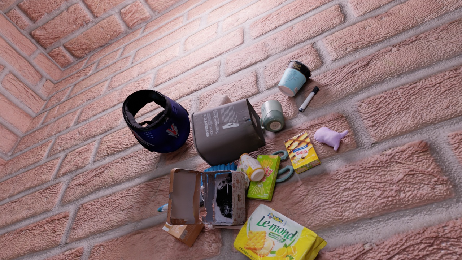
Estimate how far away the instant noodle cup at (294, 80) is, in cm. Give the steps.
Opposite edges: (304, 64), (281, 92)
Physical span across the line of sight ≈ 14.8 cm
Apparent span = √((304 − 281)² + (92 − 64)²) = 36 px
Focal length ≈ 330 px
Depth = focal length × physical span / apparent span = 330 × 14.8 / 36 = 135.7 cm
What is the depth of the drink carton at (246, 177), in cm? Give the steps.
Opposite edges: (239, 160), (246, 190)
Physical span across the line of sight ≈ 11.1 cm
Apparent span = √((246 − 239)² + (190 − 160)²) = 31 px
Depth = focal length × physical span / apparent span = 330 × 11.1 / 31 = 118.2 cm
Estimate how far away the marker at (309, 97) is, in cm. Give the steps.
Opposite edges: (317, 86), (299, 111)
Physical span across the line of sight ≈ 12.1 cm
Apparent span = √((317 − 299)² + (111 − 86)²) = 31 px
Depth = focal length × physical span / apparent span = 330 × 12.1 / 31 = 128.8 cm
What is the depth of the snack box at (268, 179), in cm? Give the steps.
Opposite edges: (270, 155), (259, 199)
Physical span across the line of sight ≈ 15.6 cm
Apparent span = √((270 − 259)² + (199 − 155)²) = 45 px
Depth = focal length × physical span / apparent span = 330 × 15.6 / 45 = 114.4 cm
